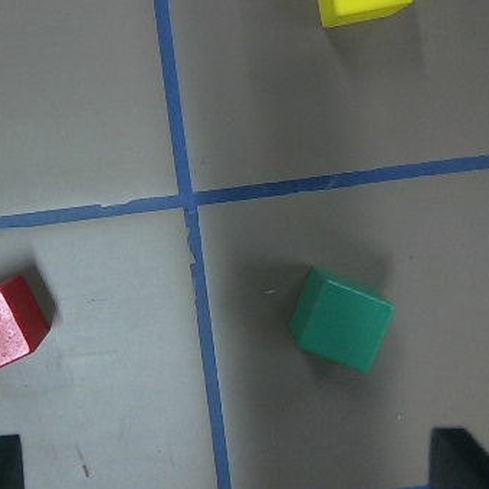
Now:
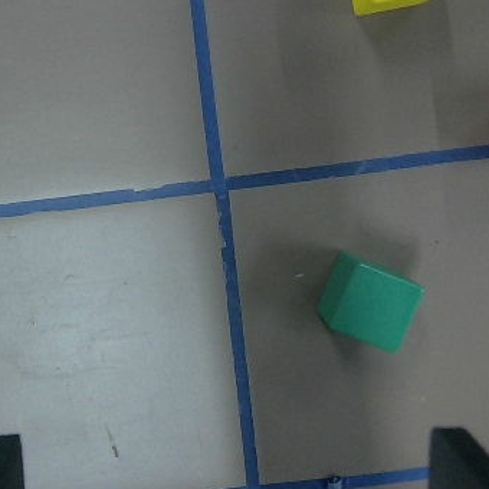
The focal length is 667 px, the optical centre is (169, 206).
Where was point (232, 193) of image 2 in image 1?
[200, 208]
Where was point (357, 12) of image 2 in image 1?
[324, 24]
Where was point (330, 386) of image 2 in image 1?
[303, 405]
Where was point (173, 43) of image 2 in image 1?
[139, 58]
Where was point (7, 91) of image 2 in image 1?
out of view
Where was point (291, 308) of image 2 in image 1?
[262, 325]
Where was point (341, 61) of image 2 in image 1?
[310, 73]
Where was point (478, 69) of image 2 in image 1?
[450, 81]
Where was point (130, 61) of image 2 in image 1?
[95, 75]
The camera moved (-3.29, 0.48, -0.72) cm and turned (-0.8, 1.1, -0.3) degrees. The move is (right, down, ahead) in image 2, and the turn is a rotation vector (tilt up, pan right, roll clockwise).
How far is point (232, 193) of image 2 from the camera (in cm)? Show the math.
Match in image 1: (200, 208)
Lens distortion: small
With the camera's turn undone = (200, 208) rotated by (0.8, -1.1, 0.3) degrees = (187, 199)
Disparity in x = 187 - 232 = -45 px
Pixels from centre = 187 - 169 = 18 px
Depth = (focal length · move right - pixels from centre · move ahead) / disparity = (667 · (-3.29) - 18 · (-0.72)) / (-45) = (-2194.43 - (-12.96)) / (-45) = -2181.47 / (-45) = 48.5 cm
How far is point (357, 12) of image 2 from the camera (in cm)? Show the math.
Match in image 1: (324, 24)
Lens distortion: small
With the camera's turn undone = (324, 24) rotated by (0.8, -1.1, 0.3) degrees = (312, 16)
Disparity in x = 312 - 357 = -45 px
Pixels from centre = 312 - 169 = 143 px
Depth = (focal length · move right - pixels from centre · move ahead) / disparity = (667 · (-3.29) - 143 · (-0.72)) / (-45) = (-2194.43 - (-102.96)) / (-45) = -2091.47 / (-45) = 46.5 cm
